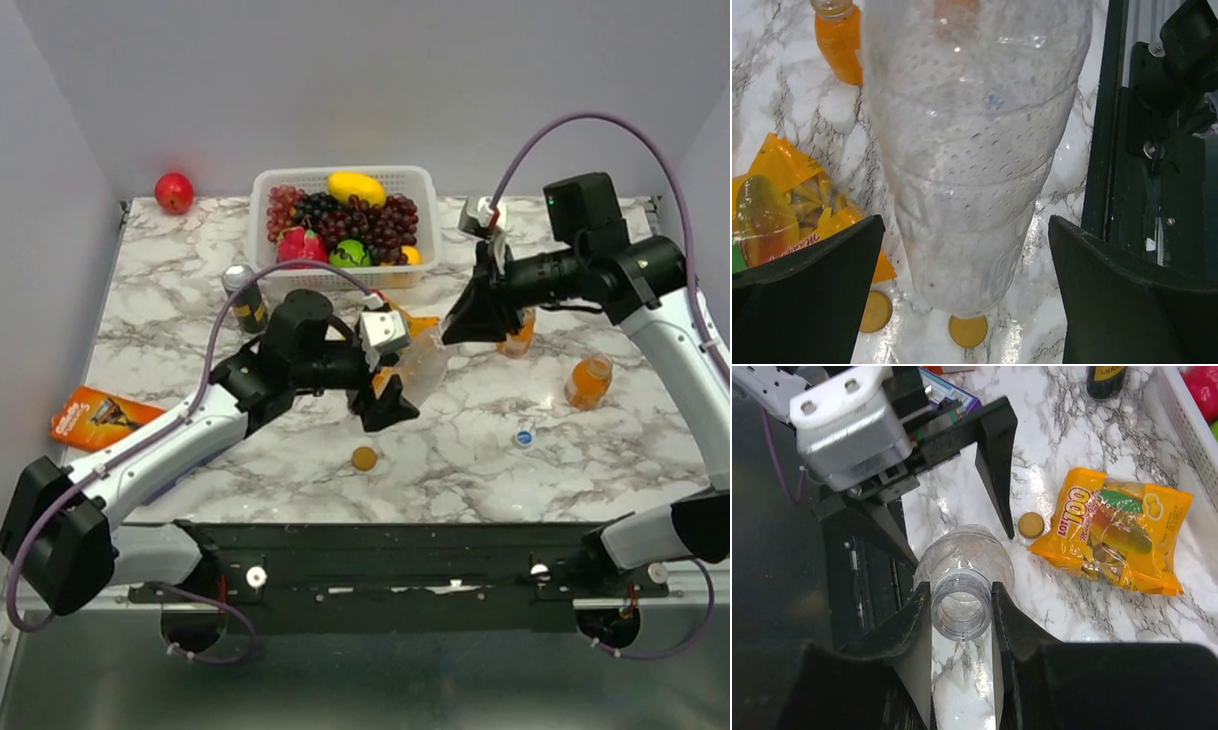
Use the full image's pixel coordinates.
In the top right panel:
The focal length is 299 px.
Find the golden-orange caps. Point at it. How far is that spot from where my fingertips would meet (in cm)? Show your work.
Where the fingertips would meet: pixel (964, 223), depth ≈ 14.9 cm
Golden-orange caps: pixel (968, 331), depth ≈ 30.2 cm
Ahead = object depth − fingertip depth = 30.2 − 14.9 = 15.3 cm
Right of the fingertips ≈ -0.2 cm
Down from the fingertips ≈ 13.0 cm
Distance = √(ahead² + right² + down²) = √(15.3² + (-0.2)² + 13.0²) = 20.1 cm
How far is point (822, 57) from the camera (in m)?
0.40
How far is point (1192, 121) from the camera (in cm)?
42.6
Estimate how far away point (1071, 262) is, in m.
0.12
